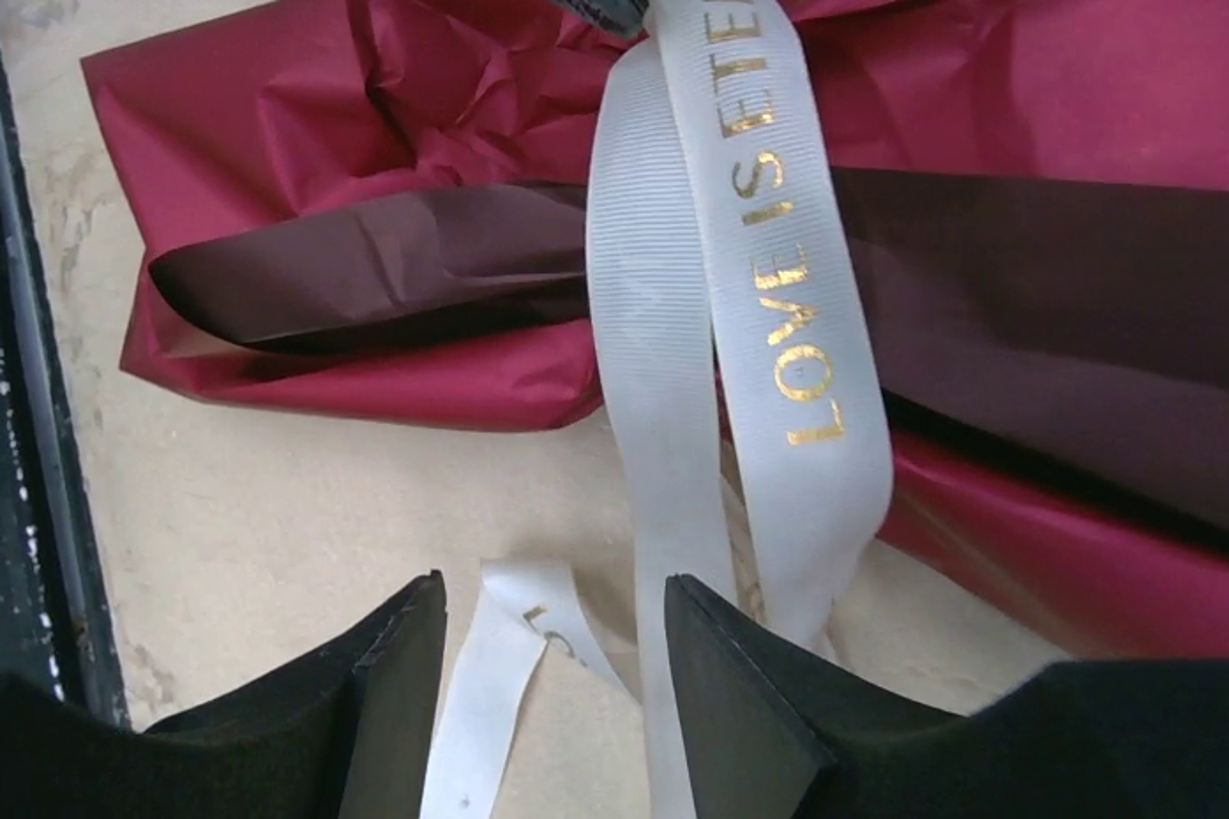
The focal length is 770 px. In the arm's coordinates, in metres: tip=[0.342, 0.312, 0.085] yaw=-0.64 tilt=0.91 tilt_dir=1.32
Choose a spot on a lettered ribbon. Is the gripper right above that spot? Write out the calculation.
Lettered ribbon: at (721, 272)
Where the gripper would land: (622, 569)
Offset right in the image ≈ 0.034 m
Offset up in the image ≈ 0.058 m
Image right, in the arm's axes = (cos(yaw), sin(yaw)) = (cos(-0.64), sin(-0.64)) = (0.802, -0.597)
Image up, in the arm's axes = (-sin(yaw), cos(yaw)) = (0.597, 0.802)
Move = offset right × image right + offset up × image up = 0.034 × (0.802, -0.597) + 0.058 × (0.597, 0.802) = (0.062, 0.026) m
Goal = tip + move = (0.342, 0.312) + (0.062, 0.026) = (0.404, 0.338) m
Distance to move = √(0.062² + 0.026²) = 0.067 m
Lined up (within 0.02 m)? 0.067 ≥ 0.02, so no
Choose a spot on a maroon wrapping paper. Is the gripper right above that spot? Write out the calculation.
Maroon wrapping paper: at (394, 85)
Where the gripper would land: (622, 569)
Offset right in the image ≈ -0.049 m
Offset up in the image ≈ 0.117 m
Image right, in the arm's axes = (cos(yaw), sin(yaw)) = (cos(-0.64), sin(-0.64)) = (0.802, -0.597)
Image up, in the arm's axes = (-sin(yaw), cos(yaw)) = (0.597, 0.802)
Move = offset right × image right + offset up × image up = -0.049 × (0.802, -0.597) + 0.117 × (0.597, 0.802) = (0.031, 0.123) m
Goal = tip + move = (0.342, 0.312) + (0.031, 0.123) = (0.373, 0.435) m
Distance to move = √(0.031² + 0.123²) = 0.127 m
Lined up (within 0.02 m)? 0.127 ≥ 0.02, so no
